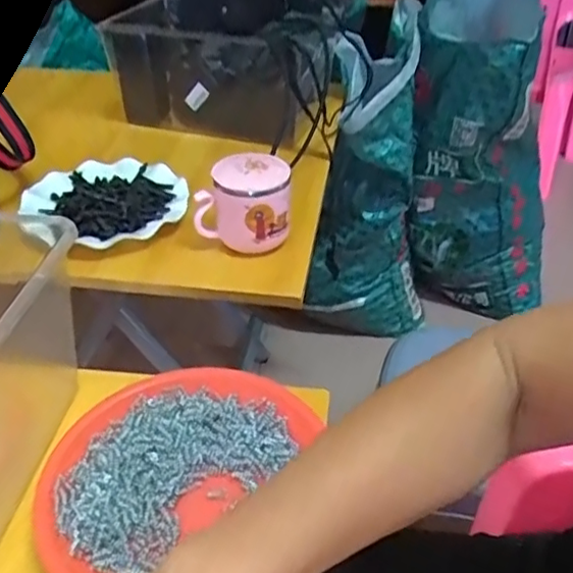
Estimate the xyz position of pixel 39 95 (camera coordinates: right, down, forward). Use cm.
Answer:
(-48.9, -37.8, 123.9)

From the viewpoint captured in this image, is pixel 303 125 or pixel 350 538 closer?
pixel 350 538

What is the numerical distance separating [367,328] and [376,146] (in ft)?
1.385

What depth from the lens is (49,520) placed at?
15.60 inches

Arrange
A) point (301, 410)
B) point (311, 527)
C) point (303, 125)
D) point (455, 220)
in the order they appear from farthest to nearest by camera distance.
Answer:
point (455, 220) → point (303, 125) → point (301, 410) → point (311, 527)

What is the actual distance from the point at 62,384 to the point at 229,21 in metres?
0.592

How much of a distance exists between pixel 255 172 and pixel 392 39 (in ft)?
1.901

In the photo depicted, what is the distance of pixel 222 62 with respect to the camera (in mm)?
908

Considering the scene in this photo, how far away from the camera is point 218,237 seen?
0.660 m

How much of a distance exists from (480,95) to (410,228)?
1.173ft

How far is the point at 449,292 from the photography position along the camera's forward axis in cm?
131.8

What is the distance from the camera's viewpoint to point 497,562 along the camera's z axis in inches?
18.11

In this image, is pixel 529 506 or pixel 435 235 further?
pixel 435 235

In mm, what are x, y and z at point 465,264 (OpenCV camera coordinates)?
(359, -44, 1258)

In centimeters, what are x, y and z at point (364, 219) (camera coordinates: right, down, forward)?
(13.6, -11.7, 109.7)

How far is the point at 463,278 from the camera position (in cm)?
128.1

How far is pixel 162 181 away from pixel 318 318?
1.885ft

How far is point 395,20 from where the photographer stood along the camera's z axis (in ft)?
3.477

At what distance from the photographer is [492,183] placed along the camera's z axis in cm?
114.9

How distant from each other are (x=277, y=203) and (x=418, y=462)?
35.3cm

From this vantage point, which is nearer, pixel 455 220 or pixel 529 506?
pixel 529 506

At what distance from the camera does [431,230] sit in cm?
122.9

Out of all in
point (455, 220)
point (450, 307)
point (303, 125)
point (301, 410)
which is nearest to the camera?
point (301, 410)
